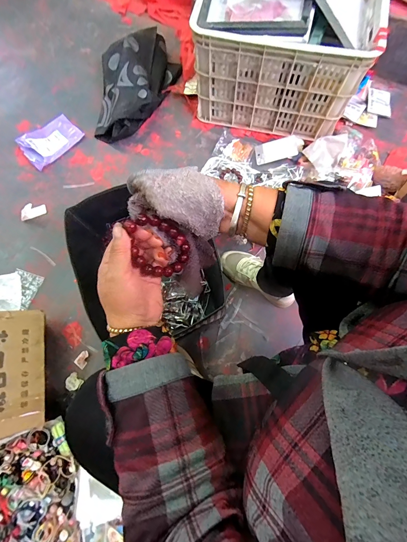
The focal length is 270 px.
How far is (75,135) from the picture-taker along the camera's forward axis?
38.89 inches

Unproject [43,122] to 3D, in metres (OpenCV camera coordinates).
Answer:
(-0.609, -0.566, 1.020)

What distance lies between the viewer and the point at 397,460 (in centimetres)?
14.5

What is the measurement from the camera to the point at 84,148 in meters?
0.979

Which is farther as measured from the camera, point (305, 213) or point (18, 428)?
point (18, 428)

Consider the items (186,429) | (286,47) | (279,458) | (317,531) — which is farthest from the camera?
(286,47)

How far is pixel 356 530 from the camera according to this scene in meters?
0.132

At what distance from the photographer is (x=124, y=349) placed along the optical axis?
0.273 metres

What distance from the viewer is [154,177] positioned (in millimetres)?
288

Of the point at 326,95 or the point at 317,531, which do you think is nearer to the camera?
the point at 317,531

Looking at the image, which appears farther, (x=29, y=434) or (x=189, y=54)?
(x=189, y=54)

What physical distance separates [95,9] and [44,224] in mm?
1053

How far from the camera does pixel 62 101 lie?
1.047m

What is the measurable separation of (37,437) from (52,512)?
15.5 centimetres

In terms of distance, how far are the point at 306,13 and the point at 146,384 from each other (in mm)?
941

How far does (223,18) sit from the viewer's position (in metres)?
0.721

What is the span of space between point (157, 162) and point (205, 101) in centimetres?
26.3

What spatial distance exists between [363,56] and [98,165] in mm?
850

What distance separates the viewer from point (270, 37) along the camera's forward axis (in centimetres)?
68.1

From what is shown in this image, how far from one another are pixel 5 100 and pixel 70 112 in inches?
11.39

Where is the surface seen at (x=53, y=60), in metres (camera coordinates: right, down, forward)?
(-0.625, -0.880, 1.115)

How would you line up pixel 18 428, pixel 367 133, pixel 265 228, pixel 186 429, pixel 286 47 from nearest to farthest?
1. pixel 186 429
2. pixel 265 228
3. pixel 18 428
4. pixel 286 47
5. pixel 367 133

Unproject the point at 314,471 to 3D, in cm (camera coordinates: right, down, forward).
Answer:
(7.7, 14.0, 18.6)
